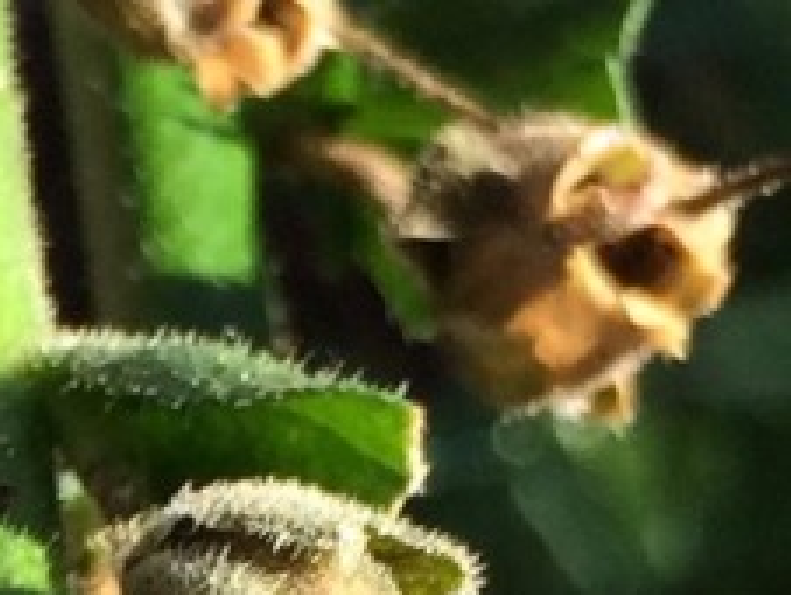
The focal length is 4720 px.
The green sepal at (218,421) lies at roughly 138 mm from the camera.
The actual length of the green sepal at (218,421) is close to 11 mm.
